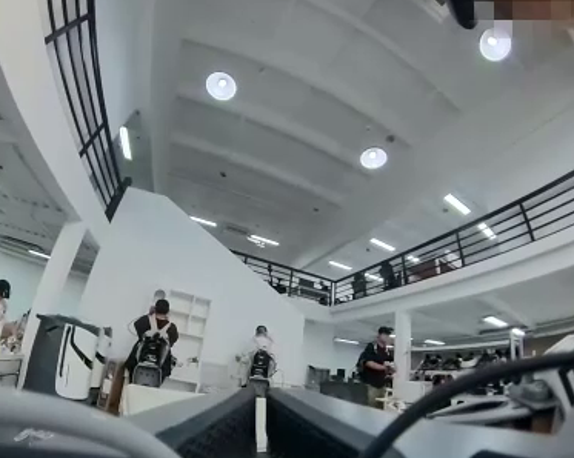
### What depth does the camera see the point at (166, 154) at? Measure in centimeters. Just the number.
524

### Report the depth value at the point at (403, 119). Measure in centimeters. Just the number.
455

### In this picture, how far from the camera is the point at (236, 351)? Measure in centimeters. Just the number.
337

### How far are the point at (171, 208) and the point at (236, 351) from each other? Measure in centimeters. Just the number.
288

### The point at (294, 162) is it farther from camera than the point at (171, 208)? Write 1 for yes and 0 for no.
1

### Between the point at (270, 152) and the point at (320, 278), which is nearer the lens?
point at (270, 152)

